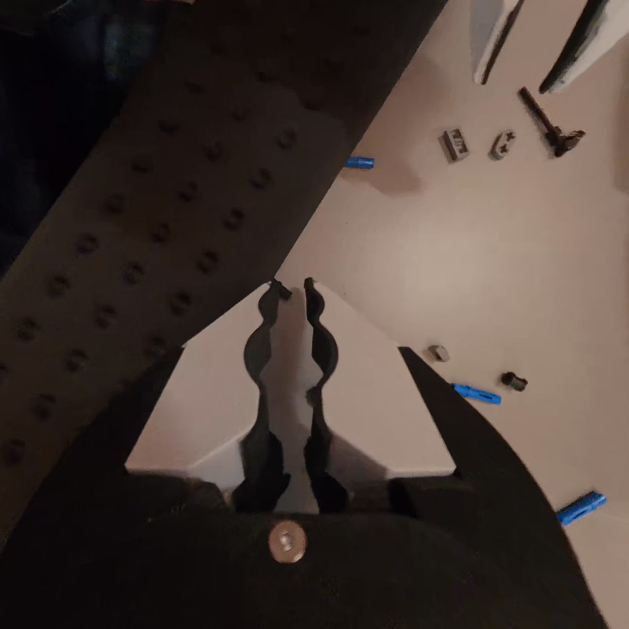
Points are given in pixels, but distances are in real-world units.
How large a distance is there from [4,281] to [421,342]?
19.0 centimetres

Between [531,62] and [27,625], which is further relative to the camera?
[531,62]

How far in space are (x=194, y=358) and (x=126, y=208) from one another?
89 mm

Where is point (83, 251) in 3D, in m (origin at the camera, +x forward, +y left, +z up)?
(0.133, 0.099, 0.027)

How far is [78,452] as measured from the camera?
6.2 centimetres

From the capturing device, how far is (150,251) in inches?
5.35

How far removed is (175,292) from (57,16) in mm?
91

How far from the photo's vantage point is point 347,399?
7.9 cm

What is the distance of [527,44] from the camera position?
18.4cm

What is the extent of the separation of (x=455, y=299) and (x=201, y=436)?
14.5cm

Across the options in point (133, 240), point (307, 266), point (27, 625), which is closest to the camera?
point (27, 625)

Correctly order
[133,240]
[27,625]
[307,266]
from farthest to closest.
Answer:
1. [307,266]
2. [133,240]
3. [27,625]

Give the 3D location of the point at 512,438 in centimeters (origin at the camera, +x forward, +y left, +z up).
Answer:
(17.0, -9.7, -6.1)

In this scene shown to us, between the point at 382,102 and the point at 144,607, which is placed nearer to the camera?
the point at 144,607

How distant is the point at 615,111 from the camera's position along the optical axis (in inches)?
7.34

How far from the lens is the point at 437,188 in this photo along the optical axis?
0.570 feet

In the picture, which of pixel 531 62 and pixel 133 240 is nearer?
pixel 133 240

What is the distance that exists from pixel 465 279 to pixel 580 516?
0.124 m

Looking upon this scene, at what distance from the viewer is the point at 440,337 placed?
0.555ft

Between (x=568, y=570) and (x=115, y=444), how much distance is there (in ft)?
0.268

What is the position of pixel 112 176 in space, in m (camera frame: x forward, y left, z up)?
(0.136, 0.088, 0.060)

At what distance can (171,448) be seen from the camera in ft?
0.211

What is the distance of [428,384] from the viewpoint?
85mm
